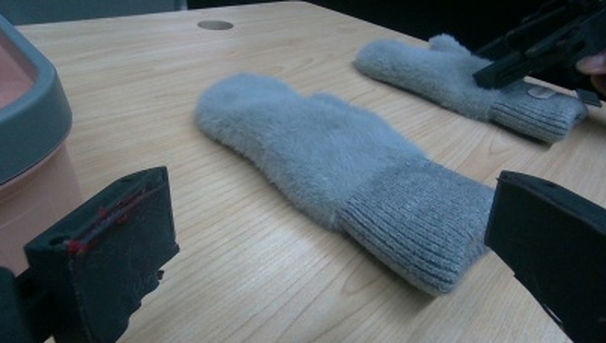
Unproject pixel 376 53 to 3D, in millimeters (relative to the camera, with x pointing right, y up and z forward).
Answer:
(81, 130, 360)

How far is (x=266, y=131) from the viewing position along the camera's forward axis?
205 mm

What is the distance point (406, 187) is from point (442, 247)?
0.04 meters

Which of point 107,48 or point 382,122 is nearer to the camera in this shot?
point 382,122

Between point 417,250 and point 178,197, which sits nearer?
point 417,250

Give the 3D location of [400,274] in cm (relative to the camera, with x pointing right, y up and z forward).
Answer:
(4.4, -4.7, 14.8)

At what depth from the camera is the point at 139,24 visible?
16.98 inches

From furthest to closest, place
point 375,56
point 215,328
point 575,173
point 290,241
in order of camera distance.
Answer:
point 375,56 > point 575,173 > point 290,241 > point 215,328

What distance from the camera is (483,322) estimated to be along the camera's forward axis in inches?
5.79

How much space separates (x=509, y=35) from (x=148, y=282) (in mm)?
386

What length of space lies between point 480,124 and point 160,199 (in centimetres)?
30.6

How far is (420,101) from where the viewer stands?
13.06 inches

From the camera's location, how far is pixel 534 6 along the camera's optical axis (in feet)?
1.54

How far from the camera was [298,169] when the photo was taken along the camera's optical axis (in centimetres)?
18.7

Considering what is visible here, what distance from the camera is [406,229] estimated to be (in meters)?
0.15

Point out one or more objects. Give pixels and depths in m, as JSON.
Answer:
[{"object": "tub", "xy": [17, 133], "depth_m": 0.080}]

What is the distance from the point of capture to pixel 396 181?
0.17 m

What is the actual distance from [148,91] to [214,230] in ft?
0.58
